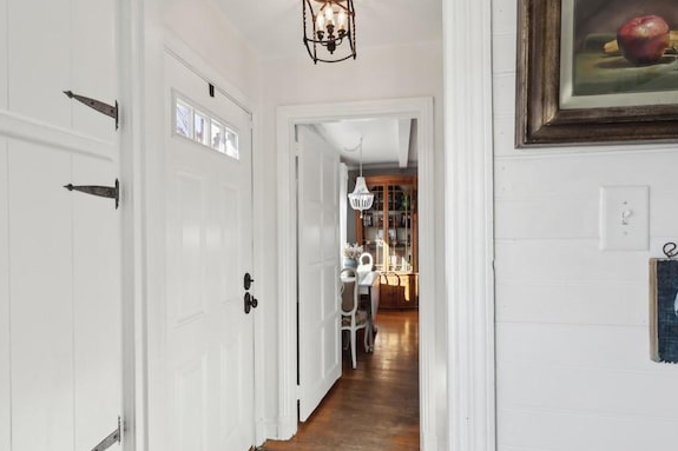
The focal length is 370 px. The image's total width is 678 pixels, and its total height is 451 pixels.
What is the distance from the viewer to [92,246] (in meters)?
0.94

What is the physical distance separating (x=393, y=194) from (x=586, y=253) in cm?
549

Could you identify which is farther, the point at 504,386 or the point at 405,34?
the point at 405,34

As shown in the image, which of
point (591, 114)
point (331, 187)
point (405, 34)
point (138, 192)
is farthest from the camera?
point (331, 187)

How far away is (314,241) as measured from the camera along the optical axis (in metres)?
2.66

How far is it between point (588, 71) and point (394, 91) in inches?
61.8

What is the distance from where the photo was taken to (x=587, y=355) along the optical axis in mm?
721

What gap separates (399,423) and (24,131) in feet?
8.45

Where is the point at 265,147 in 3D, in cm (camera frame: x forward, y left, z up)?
(232, 46, 49)

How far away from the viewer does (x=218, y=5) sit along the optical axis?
1.76 metres

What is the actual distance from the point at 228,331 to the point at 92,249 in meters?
1.09

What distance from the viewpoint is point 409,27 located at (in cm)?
196

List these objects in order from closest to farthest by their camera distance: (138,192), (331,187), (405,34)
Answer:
1. (138,192)
2. (405,34)
3. (331,187)

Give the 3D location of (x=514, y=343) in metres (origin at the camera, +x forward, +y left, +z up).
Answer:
(0.74, -0.35, -0.24)

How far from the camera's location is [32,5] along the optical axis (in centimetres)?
78

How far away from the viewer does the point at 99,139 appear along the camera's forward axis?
966mm

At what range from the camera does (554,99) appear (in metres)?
0.70

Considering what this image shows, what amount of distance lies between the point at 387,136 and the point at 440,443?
317 centimetres

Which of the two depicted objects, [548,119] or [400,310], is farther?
[400,310]

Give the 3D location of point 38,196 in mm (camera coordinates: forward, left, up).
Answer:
(792, 651, 64)

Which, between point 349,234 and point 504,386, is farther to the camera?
point 349,234

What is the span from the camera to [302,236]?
7.97 feet

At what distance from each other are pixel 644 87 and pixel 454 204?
384 mm
